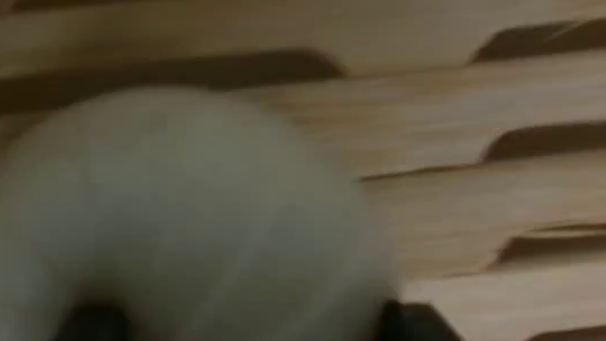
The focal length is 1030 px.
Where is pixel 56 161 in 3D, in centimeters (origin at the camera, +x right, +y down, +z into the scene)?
(-2.8, -0.1, 11.4)

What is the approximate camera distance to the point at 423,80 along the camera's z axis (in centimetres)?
13.8

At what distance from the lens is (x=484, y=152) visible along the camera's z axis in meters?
0.139

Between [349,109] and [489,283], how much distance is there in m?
0.030

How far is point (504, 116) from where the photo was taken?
139mm

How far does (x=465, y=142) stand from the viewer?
0.139 m

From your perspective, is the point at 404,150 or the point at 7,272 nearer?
the point at 7,272

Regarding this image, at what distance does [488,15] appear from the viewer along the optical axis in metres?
0.139

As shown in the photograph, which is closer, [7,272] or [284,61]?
[7,272]

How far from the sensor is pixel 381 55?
137 millimetres

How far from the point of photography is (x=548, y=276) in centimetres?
14.1

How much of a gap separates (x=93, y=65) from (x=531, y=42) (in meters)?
0.058

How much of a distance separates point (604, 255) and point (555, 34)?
3.0 cm

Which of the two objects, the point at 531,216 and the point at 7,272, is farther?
the point at 531,216

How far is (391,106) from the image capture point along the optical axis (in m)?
0.138

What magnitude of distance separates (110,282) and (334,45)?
0.150 ft

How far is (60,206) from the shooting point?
0.368ft

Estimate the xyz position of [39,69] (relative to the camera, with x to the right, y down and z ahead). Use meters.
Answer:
(-0.034, -0.013, 0.132)

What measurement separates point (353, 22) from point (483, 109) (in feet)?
0.068

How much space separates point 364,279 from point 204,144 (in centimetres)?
2.4

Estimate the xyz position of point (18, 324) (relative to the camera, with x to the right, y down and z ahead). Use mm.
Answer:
(-31, 17, 113)
